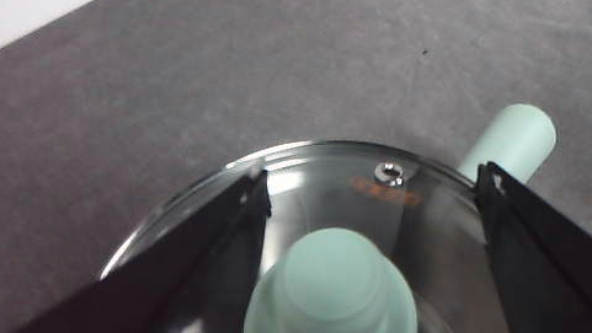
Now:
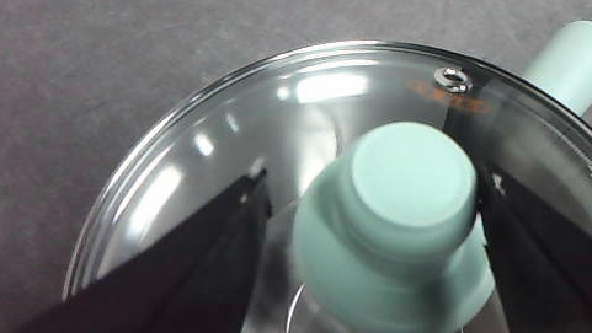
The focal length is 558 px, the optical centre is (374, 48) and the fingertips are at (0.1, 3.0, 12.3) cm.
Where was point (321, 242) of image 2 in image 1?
out of view
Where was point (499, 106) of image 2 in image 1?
[430, 196]
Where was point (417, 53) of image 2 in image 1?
[362, 149]
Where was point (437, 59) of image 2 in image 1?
[379, 154]
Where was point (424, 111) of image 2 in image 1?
[365, 204]
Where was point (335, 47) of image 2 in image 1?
[295, 147]
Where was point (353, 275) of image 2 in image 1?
out of view
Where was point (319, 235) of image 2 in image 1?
[265, 325]
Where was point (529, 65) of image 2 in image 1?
[475, 144]
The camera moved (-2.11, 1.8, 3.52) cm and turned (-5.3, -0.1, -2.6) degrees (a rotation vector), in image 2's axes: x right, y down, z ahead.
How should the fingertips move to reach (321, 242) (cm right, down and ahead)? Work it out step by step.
Same point in image 1: out of view, so can't triangulate
Depth by eye ≈ 12.3 cm
Right of the camera = (x - centre x) × depth / focal length = (321 - 374) × 12.3 / 558 = -1.2 cm
Down from the camera = (y - centre y) × depth / focal length = (242 - 48) × 12.3 / 558 = 4.3 cm
From the fingertips = (right, down, depth) - fingertips = (-1.2, 4.3, 12.3) - (0.1, 3.0, 12.3) = (-1.3, 1.3, 0.0) cm
Between the fingers? maybe
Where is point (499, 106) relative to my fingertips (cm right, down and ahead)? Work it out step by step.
Same point in image 1: (430, 196)
Lens distortion: small
Without the rotation = (430, 196) rotated by (5.3, 0.1, 2.6) degrees = (424, 144)
Disparity in x = 424 - 499 = -75 px
Pixels from centre = 424 - 374 = 50 px
Depth = (focal length × move right - pixels from centre × move ahead) / disparity = (558 × (-2.11) - 50 × 3.52) / (-75) = (-1177.38 - 176) / (-75) = -1353.38 / (-75) = 18.0 cm
Right of the camera = (x - centre x) × depth / focal length = (499 - 374) × 18.0 / 558 = 4.0 cm
Down from the camera = (y - centre y) × depth / focal length = (106 - 48) × 18.0 / 558 = 1.9 cm
From the fingertips = (right, down, depth) - fingertips = (4.0, 1.9, 18.0) - (0.1, 3.0, 12.3) = (3.9, -1.1, 5.7) cm
Between the fingers? no
